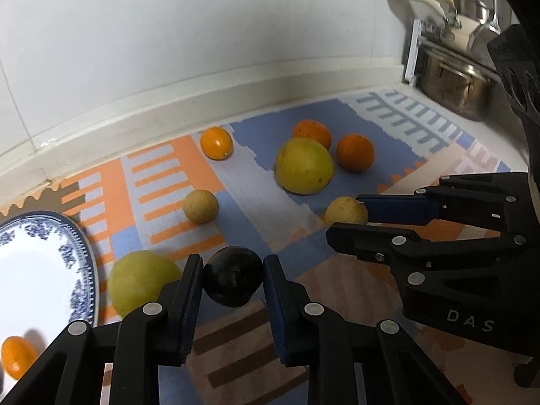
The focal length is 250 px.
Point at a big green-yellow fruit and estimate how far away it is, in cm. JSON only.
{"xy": [137, 277], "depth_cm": 12.5}
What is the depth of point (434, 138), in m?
0.28
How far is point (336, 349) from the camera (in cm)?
6.0
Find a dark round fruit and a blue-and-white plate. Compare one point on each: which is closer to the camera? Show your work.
Dark round fruit: pixel (234, 271), depth ≈ 11.4 cm
Blue-and-white plate: pixel (27, 281), depth ≈ 16.0 cm
Comparison: 11.4 < 16.0
Closer: dark round fruit
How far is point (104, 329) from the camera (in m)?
0.07
